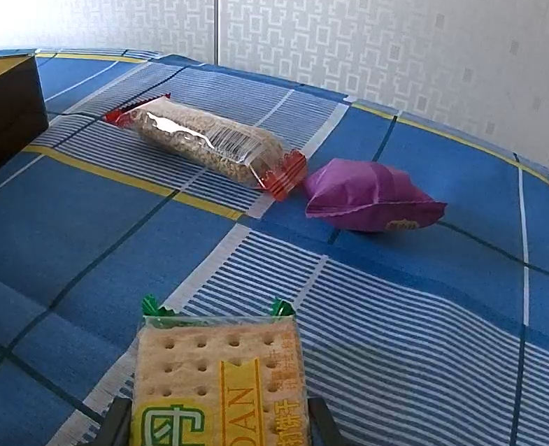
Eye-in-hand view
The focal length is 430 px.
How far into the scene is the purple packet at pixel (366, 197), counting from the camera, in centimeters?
16.0 cm
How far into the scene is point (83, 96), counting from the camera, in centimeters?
29.8 cm
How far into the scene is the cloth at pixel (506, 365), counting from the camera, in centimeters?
14.1 cm
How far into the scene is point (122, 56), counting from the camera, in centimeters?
36.4 cm
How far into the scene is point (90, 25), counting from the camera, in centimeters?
41.3 cm
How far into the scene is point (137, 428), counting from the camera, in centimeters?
9.2 cm
